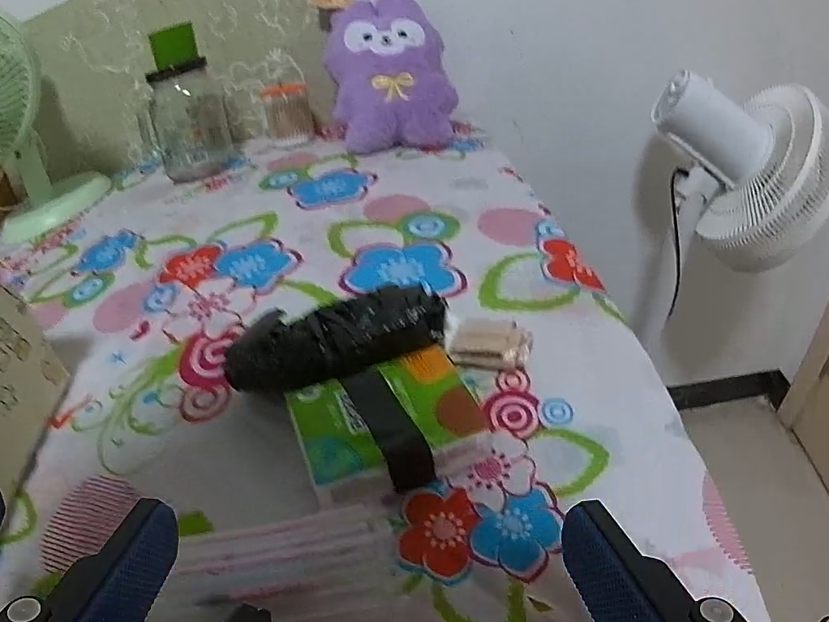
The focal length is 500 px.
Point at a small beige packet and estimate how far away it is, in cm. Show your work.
Position in the image: (491, 343)
Edge pixels: (445, 339), (530, 348)
Size in the image = sqrt((530 - 445)^2 + (348 - 339)^2) = 85 px
Physical size ≈ 4.3 cm
Distance = focal length * physical size / size in the image = 500 * 4.3 / 85 = 25.3 cm
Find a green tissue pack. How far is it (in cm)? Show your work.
Position in the image: (381, 428)
Edge pixels: (305, 456), (474, 400)
Size in the image = sqrt((474 - 305)^2 + (456 - 400)^2) = 178 px
Physical size ≈ 7.3 cm
Distance = focal length * physical size / size in the image = 500 * 7.3 / 178 = 20.5 cm
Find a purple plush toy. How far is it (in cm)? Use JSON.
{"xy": [391, 71], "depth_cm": 47.4}
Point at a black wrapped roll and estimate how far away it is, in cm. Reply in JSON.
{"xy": [341, 339], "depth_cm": 22.9}
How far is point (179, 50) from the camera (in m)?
0.441
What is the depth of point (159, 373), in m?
0.277
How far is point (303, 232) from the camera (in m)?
0.384
